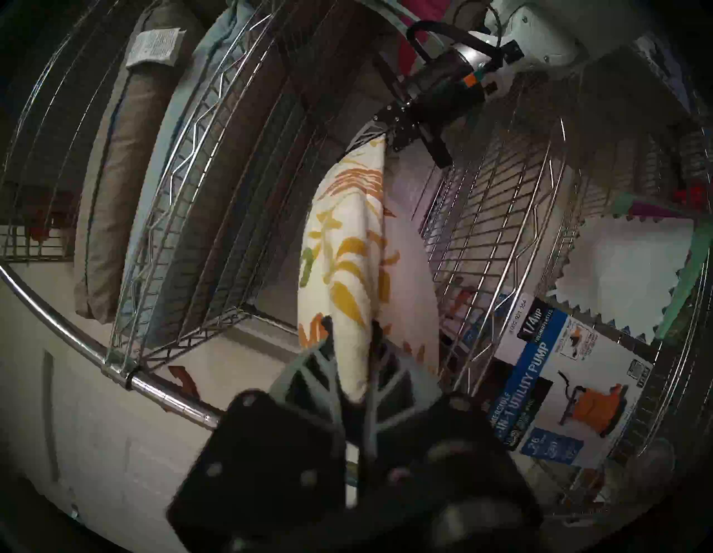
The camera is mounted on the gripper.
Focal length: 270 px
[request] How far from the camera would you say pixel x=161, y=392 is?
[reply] 266 millimetres
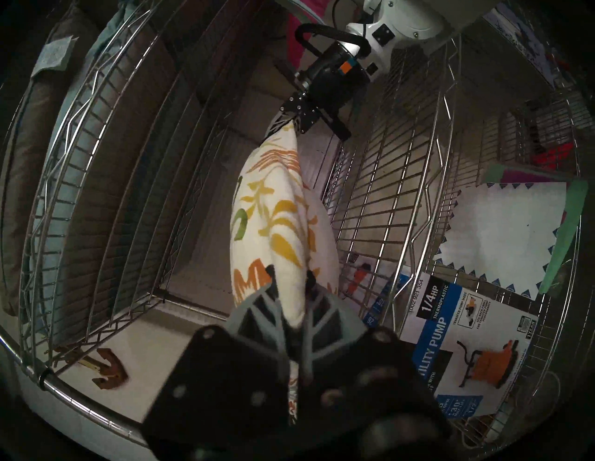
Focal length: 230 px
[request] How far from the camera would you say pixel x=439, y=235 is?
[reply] 612 millimetres
